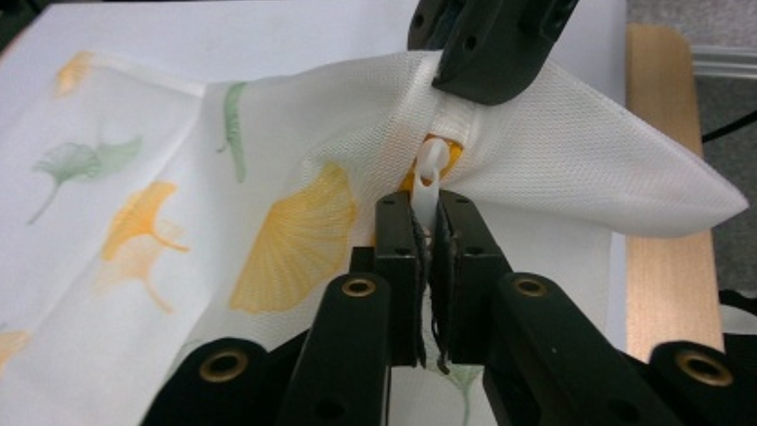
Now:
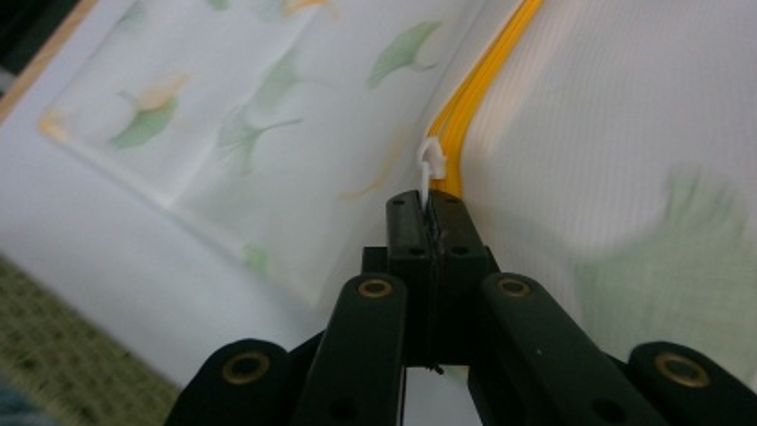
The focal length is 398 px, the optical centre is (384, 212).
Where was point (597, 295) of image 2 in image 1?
out of view
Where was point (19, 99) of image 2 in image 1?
out of view
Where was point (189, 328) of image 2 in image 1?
out of view
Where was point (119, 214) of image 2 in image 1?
out of view
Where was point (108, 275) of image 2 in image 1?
out of view
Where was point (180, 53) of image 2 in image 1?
out of view
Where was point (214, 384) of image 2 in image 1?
on the gripper
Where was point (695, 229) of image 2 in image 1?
out of view
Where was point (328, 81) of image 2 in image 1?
out of view
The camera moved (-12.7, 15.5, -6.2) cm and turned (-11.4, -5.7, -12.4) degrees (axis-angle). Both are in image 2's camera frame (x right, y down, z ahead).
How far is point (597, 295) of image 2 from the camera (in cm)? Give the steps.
In image 1: out of view, so can't triangulate
Depth ≈ 17.2 cm
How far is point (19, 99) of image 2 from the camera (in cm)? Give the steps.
In image 1: out of view, so can't triangulate
Depth ≈ 33.4 cm
